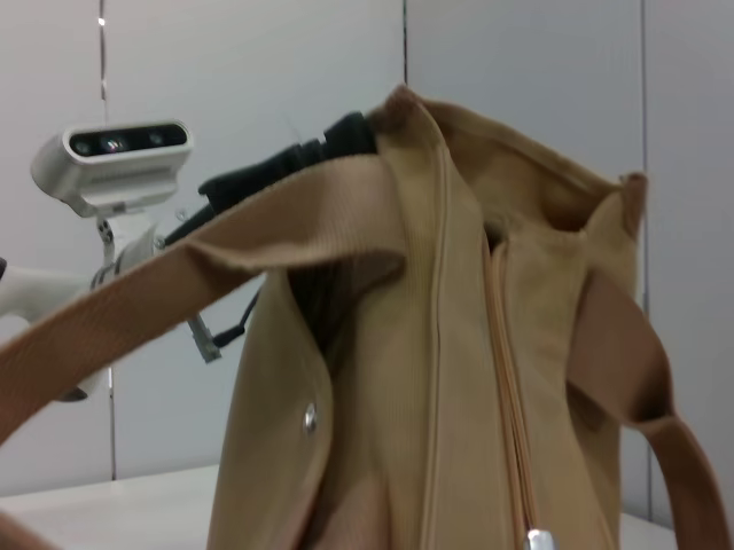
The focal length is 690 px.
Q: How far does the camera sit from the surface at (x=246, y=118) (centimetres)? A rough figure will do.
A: Approximately 89 cm.
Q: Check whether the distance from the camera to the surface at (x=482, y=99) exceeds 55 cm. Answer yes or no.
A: yes
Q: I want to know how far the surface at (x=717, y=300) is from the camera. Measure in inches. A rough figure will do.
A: Around 23 in.
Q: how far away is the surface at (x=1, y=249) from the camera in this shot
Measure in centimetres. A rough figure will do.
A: It's roughly 76 cm from the lens.
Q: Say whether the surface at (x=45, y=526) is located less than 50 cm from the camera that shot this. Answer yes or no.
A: no
